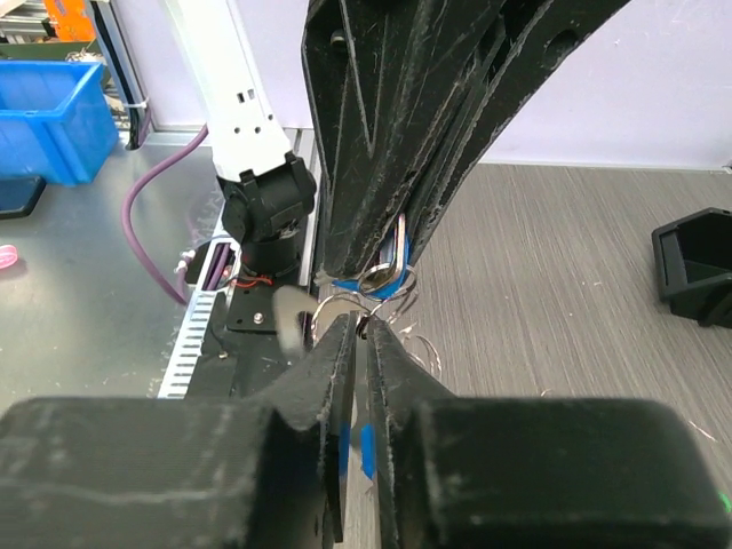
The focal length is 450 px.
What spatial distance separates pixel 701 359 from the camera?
466mm

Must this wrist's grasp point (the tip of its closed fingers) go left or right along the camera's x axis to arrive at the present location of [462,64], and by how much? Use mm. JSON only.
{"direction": "right", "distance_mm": 24}

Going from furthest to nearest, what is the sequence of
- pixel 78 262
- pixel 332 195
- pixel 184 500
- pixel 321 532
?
pixel 78 262 > pixel 332 195 > pixel 321 532 > pixel 184 500

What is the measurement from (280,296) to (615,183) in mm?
528

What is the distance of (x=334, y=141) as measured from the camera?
0.14 metres

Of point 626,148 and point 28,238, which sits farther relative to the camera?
point 626,148

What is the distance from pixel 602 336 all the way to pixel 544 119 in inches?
15.65

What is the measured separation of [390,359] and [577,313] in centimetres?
46.2

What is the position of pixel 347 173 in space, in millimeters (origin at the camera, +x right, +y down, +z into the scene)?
(-6, -29, 130)

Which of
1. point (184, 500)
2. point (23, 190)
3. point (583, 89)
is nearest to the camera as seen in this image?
point (184, 500)

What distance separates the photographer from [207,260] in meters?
0.54

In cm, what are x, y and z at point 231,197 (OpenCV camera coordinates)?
(-12.8, -7.2, 42.0)

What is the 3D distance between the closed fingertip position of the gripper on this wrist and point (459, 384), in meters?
0.32

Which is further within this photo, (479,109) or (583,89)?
(583,89)

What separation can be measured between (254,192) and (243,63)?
107mm

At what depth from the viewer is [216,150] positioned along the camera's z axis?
0.40m

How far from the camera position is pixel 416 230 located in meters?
0.12

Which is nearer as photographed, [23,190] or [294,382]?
[294,382]

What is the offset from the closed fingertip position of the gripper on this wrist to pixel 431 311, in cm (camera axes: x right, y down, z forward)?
(7.4, 2.4, 34.9)

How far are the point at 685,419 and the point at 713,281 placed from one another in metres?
0.14

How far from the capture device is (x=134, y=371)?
0.44m

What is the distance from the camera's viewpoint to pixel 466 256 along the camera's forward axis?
0.56 meters

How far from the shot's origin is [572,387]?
441 mm

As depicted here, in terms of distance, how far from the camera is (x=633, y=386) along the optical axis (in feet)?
1.45

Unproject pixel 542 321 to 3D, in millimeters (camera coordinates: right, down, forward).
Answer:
(193, 53, 493)

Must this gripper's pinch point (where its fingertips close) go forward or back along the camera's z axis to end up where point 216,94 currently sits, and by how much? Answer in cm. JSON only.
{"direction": "forward", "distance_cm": 21.3}

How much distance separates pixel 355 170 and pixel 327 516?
8.6cm
